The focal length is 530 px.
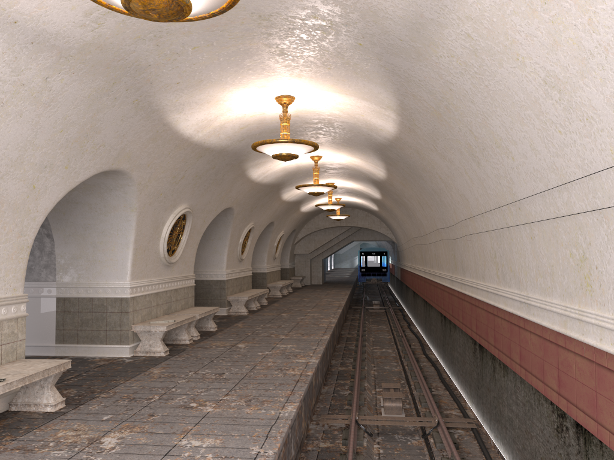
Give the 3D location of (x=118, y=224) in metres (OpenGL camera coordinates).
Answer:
(-3.08, 0.09, -8.67)

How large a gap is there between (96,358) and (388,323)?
14355 mm

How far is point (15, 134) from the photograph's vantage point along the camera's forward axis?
5.18 meters

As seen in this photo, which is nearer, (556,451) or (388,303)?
(556,451)

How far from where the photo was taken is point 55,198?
6311 mm

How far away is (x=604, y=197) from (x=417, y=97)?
2.92 meters

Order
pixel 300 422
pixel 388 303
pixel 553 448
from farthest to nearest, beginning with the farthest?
pixel 388 303, pixel 300 422, pixel 553 448

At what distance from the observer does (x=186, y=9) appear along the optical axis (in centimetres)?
311

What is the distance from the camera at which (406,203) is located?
13981 mm

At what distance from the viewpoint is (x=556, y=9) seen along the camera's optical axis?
9.45 ft

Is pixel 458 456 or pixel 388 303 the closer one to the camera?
pixel 458 456

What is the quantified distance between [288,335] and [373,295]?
2547 centimetres

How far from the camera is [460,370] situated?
10.4 metres

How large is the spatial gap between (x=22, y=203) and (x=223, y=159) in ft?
15.9

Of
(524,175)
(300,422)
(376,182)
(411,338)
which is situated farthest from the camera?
(411,338)

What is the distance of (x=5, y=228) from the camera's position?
18.5 ft

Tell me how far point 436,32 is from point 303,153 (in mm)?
3810

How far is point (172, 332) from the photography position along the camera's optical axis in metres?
10.1

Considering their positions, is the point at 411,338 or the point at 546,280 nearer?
the point at 546,280

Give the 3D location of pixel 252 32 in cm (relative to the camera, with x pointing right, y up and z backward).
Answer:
(-58, 209, -560)

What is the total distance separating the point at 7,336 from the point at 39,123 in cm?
235

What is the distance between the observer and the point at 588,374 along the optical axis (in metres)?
4.07

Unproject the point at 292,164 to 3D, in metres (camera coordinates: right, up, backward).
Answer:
(-0.35, 1.64, -13.32)
